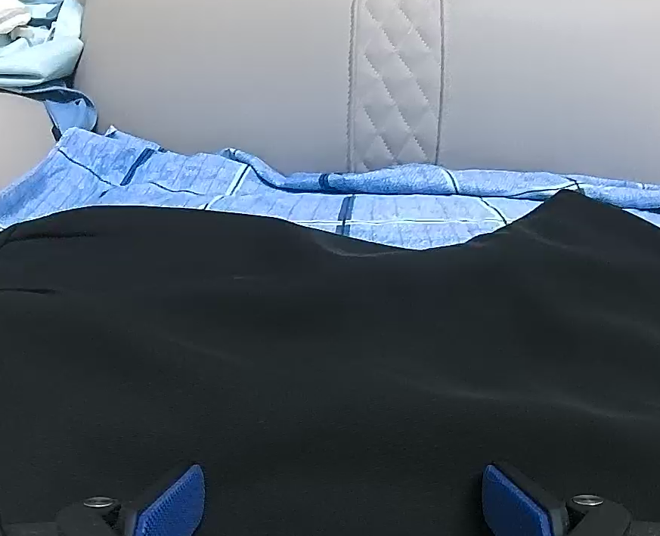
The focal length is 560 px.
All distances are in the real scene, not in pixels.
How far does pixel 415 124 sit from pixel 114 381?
0.398 metres

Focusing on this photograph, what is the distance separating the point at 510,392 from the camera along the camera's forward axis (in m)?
0.164

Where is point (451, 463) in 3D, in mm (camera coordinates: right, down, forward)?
(33, 52, 141)

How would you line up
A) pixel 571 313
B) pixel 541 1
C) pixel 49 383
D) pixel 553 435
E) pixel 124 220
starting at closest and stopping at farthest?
1. pixel 553 435
2. pixel 49 383
3. pixel 571 313
4. pixel 124 220
5. pixel 541 1

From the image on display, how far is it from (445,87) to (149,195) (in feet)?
0.911

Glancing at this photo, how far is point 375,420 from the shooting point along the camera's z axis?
6.14 inches

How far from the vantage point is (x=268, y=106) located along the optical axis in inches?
20.28

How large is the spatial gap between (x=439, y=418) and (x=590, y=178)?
0.408m

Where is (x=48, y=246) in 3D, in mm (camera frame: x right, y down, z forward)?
(-144, -15, 263)

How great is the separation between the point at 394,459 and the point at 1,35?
637 millimetres

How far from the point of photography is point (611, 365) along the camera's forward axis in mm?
177

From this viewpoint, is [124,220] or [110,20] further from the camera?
[110,20]

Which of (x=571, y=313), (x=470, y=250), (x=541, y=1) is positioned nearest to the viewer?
(x=571, y=313)

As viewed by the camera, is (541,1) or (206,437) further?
(541,1)

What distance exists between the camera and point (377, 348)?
18.6 cm

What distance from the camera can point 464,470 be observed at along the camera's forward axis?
13.9cm

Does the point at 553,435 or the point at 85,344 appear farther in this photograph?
the point at 85,344

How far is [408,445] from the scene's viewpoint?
0.484 ft

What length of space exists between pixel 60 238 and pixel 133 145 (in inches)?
10.41

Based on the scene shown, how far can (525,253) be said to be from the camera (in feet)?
0.741

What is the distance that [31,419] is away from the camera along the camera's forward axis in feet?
0.494

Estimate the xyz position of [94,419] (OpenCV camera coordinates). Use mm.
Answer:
(-71, 44, 153)
